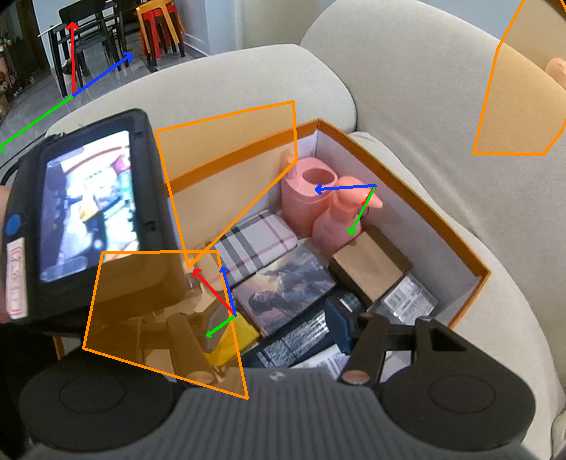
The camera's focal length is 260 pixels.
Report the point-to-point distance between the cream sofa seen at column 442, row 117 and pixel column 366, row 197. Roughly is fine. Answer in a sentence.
That's roughly 11 in.
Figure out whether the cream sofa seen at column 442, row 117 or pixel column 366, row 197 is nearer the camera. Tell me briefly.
Looks like pixel column 366, row 197.
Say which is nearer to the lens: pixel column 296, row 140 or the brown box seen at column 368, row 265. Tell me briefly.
Should be the brown box seen at column 368, row 265.
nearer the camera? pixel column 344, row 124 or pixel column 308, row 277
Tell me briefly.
Going with pixel column 308, row 277.
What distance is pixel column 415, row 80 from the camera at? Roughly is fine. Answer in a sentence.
Pixel column 415, row 80 sits about 15 in away.
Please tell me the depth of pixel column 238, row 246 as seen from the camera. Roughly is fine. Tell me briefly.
About 12 in from the camera.
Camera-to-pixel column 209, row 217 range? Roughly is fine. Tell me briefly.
Close to 12 in.
